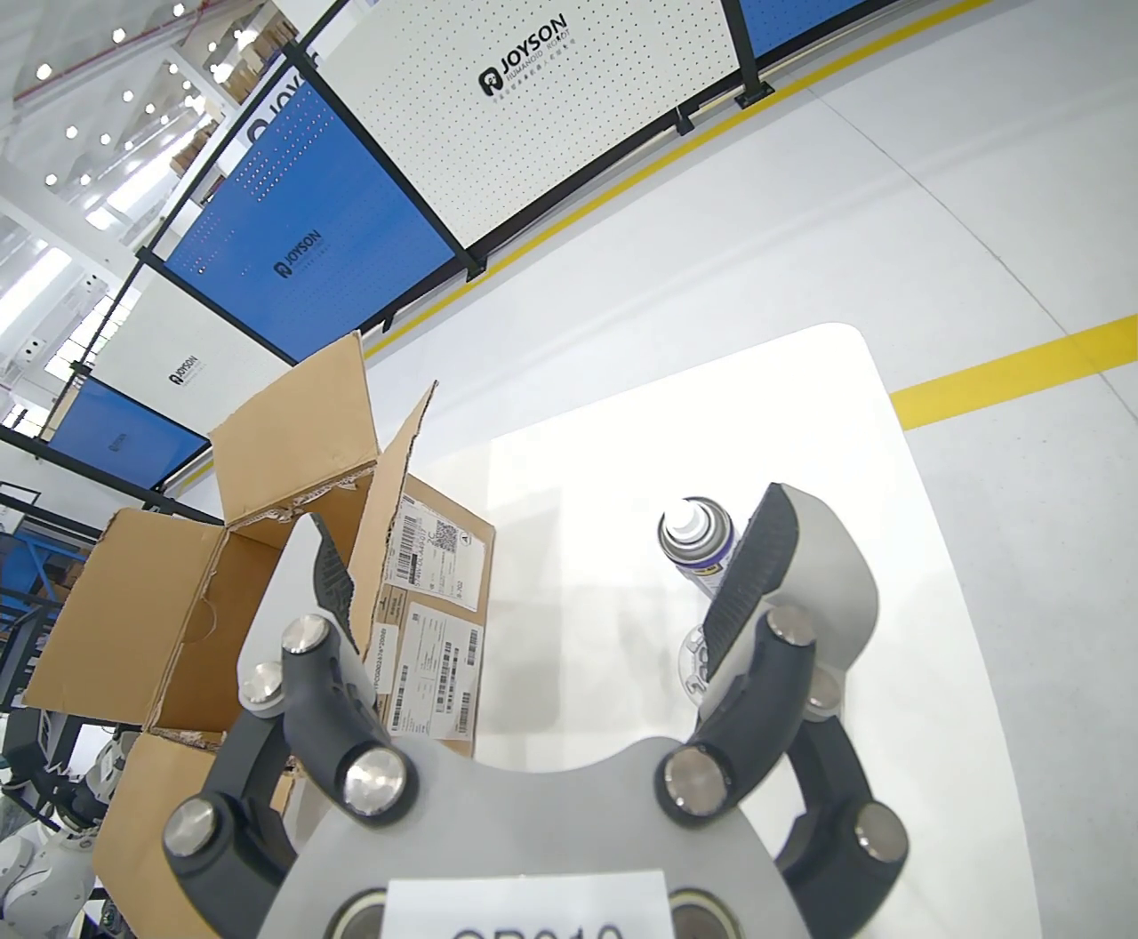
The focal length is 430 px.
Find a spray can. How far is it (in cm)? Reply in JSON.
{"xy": [693, 533], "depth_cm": 24.8}
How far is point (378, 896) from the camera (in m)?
0.051
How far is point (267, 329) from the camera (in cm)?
264.2
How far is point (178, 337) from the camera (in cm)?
261.7
